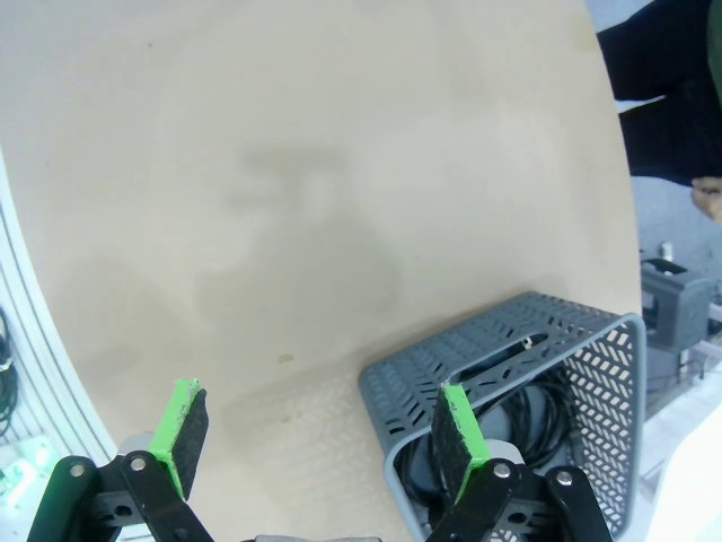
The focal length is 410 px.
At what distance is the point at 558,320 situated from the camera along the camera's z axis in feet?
0.966

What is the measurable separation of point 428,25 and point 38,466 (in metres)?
0.590

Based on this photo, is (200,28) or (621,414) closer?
(200,28)

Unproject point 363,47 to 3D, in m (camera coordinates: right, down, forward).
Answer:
(0.001, -0.189, 0.299)

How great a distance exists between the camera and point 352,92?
0.304 m

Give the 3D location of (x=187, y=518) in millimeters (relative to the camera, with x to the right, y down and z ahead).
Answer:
(-37, 51, 71)

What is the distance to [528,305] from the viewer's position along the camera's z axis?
341 millimetres

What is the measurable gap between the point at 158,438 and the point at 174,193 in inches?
9.40

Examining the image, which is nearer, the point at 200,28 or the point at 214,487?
the point at 200,28

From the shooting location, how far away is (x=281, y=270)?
31.7 centimetres

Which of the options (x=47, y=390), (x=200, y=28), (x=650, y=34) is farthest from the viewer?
(x=650, y=34)

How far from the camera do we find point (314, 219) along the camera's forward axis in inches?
12.41

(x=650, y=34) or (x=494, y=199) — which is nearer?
(x=494, y=199)

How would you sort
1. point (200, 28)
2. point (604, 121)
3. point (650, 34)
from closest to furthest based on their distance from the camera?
point (200, 28), point (604, 121), point (650, 34)

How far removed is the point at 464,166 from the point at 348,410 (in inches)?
9.20

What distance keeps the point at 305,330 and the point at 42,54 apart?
1.155 feet

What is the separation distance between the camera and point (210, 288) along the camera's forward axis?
30.8cm

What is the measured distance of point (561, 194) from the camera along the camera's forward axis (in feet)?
1.167

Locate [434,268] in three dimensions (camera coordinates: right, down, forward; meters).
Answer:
(0.061, -0.009, 0.343)

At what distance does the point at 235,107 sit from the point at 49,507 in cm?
29.2

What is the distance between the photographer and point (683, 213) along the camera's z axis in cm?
148.6

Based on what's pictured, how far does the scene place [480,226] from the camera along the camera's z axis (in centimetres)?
34.4

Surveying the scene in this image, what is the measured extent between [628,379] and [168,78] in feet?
1.498
